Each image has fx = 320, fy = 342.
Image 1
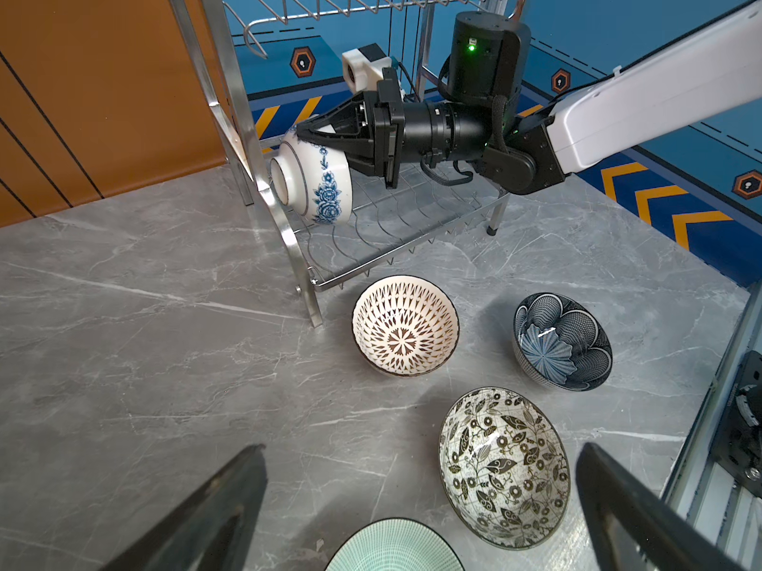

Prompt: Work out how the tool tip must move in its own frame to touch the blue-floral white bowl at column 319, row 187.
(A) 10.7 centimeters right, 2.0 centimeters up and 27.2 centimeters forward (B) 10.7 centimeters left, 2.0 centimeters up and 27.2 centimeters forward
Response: B

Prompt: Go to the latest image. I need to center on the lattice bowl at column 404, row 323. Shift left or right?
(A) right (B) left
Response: B

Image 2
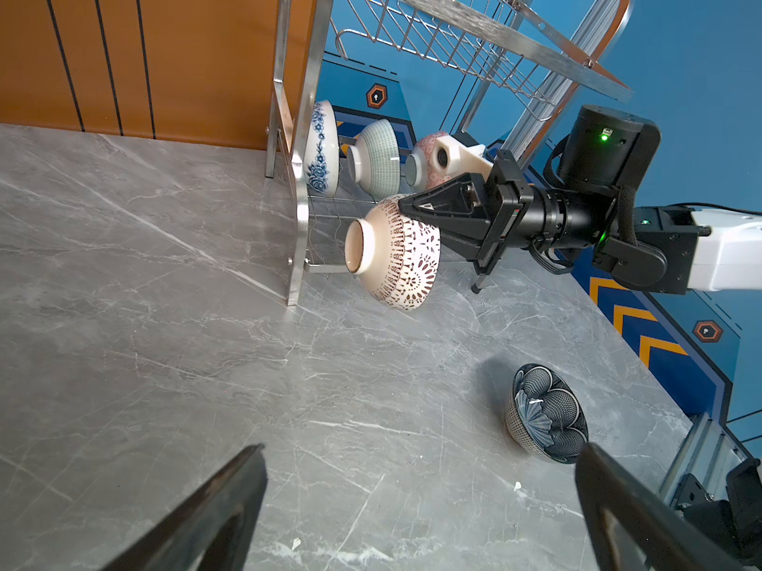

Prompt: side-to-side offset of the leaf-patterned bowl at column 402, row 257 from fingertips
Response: 1.9 centimeters left.

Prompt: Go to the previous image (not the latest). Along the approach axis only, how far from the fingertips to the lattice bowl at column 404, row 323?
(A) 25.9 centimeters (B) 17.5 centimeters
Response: A

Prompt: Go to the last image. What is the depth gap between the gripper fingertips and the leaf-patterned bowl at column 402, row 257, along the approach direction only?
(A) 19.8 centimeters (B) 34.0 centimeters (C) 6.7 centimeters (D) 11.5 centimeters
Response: A

